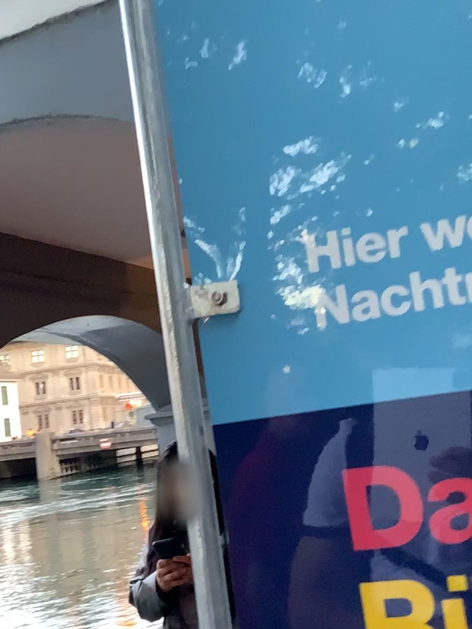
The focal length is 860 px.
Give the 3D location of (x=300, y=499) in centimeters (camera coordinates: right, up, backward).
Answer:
(6, -16, -75)

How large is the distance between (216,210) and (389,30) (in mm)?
220

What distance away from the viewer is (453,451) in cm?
72

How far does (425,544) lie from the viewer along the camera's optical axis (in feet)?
2.36

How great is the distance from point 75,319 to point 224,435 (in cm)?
210

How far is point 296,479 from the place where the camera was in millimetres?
753

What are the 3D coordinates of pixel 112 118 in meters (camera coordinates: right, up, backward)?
(-0.24, 0.38, -1.66)

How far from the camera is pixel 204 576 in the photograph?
768 millimetres

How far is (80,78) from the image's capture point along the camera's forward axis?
167 cm

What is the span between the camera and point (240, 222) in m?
0.78

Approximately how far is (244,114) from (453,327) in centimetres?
27

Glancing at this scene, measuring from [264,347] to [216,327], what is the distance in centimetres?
5

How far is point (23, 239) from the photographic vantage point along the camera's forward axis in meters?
2.62

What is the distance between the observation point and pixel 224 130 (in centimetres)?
79

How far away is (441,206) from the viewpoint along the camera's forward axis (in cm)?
74

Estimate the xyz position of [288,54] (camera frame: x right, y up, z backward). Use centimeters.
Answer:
(5, 24, -78)
